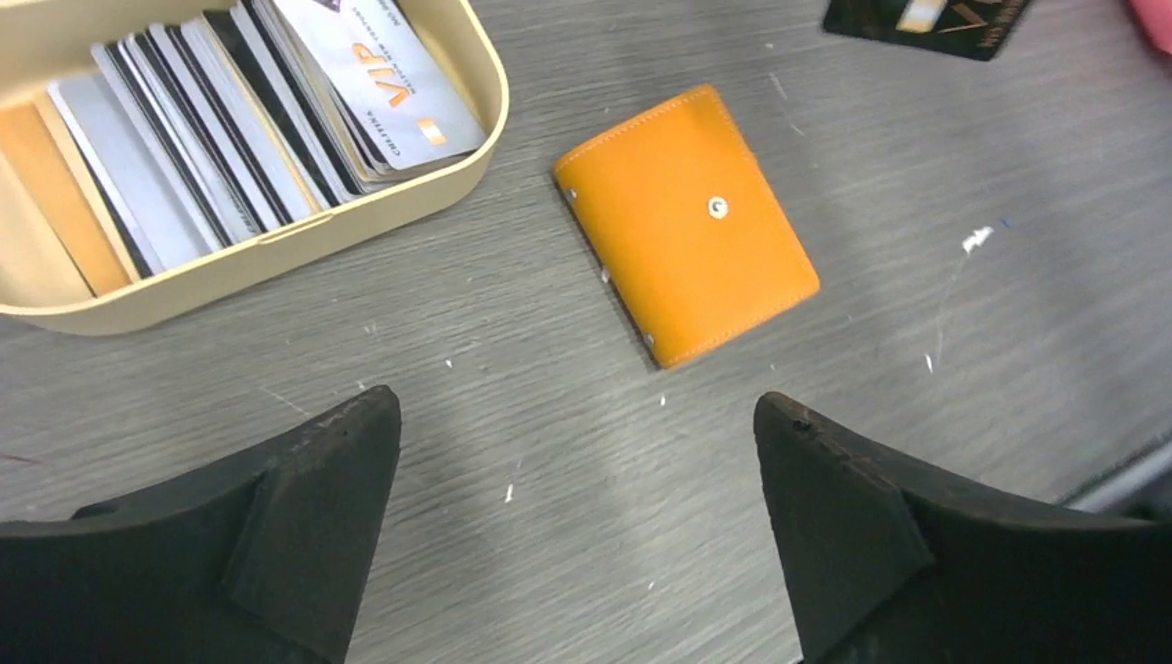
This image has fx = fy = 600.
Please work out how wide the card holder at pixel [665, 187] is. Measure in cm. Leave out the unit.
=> 7.8
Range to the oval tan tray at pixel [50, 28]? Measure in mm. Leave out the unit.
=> 196
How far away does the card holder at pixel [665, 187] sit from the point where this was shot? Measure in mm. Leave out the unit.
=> 256
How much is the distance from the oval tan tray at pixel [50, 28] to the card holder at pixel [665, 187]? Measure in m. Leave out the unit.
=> 0.223
